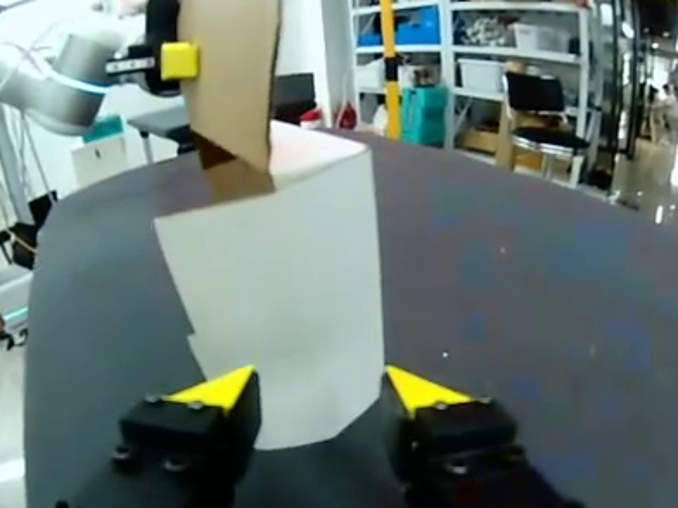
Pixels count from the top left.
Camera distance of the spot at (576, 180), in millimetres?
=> about 2132 millimetres
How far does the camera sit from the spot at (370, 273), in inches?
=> about 6 inches
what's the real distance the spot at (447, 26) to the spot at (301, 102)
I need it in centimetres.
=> about 176 centimetres
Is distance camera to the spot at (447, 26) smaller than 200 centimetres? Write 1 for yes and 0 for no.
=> 0
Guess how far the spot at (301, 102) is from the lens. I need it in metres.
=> about 1.48 metres
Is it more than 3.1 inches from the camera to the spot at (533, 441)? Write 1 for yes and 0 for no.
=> 1
